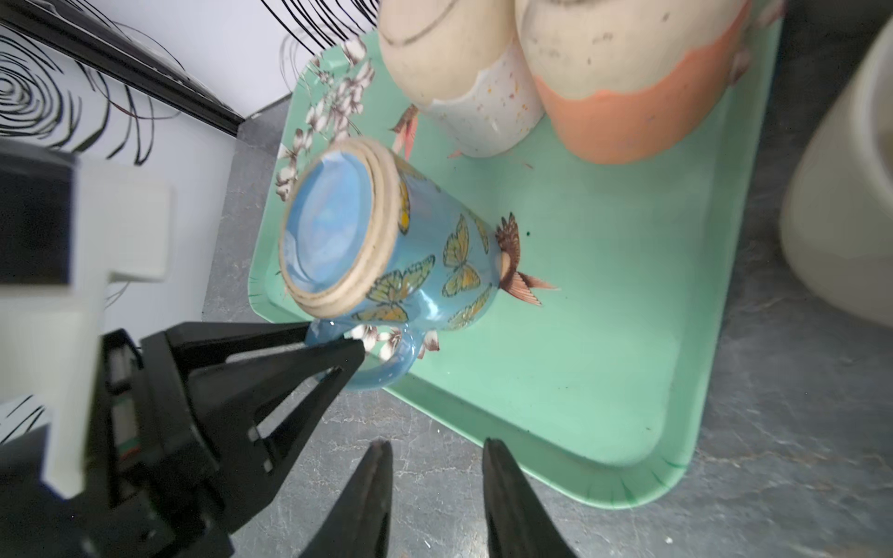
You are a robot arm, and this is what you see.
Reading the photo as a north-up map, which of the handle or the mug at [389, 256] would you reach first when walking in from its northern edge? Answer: the mug
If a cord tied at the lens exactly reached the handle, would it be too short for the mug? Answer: no
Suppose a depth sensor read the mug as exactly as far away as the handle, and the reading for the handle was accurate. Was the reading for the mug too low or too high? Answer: too high
